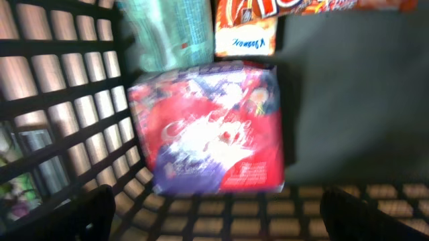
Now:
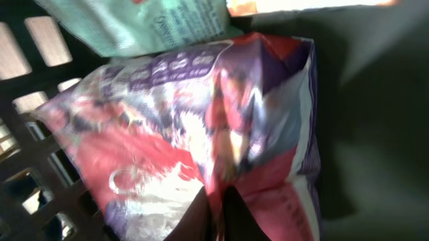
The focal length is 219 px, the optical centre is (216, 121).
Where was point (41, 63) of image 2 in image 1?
[109, 75]
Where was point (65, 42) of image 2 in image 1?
[119, 65]
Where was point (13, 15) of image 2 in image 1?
[103, 50]
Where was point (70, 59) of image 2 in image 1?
[120, 75]
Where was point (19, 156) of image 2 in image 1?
[96, 124]
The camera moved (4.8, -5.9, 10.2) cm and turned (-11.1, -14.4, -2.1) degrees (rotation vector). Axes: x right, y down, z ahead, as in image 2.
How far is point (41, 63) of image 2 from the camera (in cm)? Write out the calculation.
In image 1: (109, 75)
Lens distortion: small
Corrected for the turn = (109, 75) rotated by (11.1, 14.4, 2.1) degrees = (169, 31)
Disparity in x = 169 - 41 = 128 px
Pixels from centre = 169 - 216 = -47 px
Depth = (focal length × move right - pixels from centre × move ahead) / disparity = (219 × 4.8 - (-47) × 10.2) / 128 = (1051.2 - (-479.4)) / 128 = 1530.6 / 128 = 12.0 cm
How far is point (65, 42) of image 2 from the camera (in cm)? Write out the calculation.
In image 1: (119, 65)
Lens distortion: small
Corrected for the turn = (119, 65) rotated by (11.1, 14.4, 2.1) degrees = (178, 20)
Disparity in x = 178 - 65 = 113 px
Pixels from centre = 178 - 216 = -38 px
Depth = (focal length × move right - pixels from centre × move ahead) / disparity = (219 × 4.8 - (-38) × 10.2) / 113 = (1051.2 - (-387.6)) / 113 = 1438.8 / 113 = 12.7 cm
